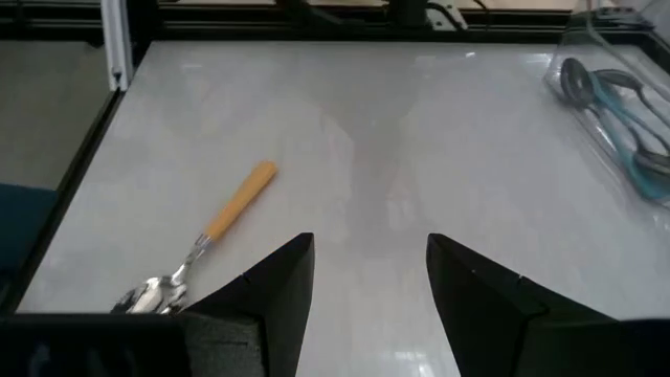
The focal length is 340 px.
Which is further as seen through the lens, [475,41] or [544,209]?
[475,41]

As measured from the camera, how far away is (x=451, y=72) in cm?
45.8

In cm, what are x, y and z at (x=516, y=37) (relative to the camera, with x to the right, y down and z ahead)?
(27.1, -23.2, 50.9)

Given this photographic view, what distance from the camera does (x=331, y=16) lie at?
486 mm

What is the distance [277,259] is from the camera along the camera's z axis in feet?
0.270

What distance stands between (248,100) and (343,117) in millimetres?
118

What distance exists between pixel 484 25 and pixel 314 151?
36.7 cm

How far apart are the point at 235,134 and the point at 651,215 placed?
0.429 metres

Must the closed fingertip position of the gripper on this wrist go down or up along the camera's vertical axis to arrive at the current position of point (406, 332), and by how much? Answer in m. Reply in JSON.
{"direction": "down", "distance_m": 0.087}

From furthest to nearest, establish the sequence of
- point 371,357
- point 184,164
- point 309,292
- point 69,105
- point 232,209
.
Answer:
point 69,105 → point 184,164 → point 232,209 → point 371,357 → point 309,292

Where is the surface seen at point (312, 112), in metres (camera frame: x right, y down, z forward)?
(-0.031, -0.091, 0.396)

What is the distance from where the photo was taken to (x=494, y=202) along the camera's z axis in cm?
32.7

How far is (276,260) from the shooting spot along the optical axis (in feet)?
0.270

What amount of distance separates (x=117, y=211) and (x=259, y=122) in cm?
16.6

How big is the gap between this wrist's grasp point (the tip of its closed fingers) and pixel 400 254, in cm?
18.7

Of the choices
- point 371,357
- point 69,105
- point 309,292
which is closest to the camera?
point 309,292

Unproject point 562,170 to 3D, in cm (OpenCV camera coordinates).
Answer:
(23.9, -2.1, 35.7)

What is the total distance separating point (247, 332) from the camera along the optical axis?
5.2 centimetres

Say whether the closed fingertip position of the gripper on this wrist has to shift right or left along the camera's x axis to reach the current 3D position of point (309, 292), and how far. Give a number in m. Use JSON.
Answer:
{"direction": "left", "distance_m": 0.019}

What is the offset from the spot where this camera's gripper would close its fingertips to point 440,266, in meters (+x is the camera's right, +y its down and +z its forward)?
(0.018, 0.003, -0.016)

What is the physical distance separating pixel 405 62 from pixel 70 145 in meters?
0.416

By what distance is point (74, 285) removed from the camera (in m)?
0.260

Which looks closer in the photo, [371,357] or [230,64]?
[371,357]

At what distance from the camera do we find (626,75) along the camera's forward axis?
1.340ft

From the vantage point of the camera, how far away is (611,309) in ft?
0.871

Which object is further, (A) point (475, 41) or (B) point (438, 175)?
(A) point (475, 41)

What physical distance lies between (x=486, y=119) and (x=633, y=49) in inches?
12.73
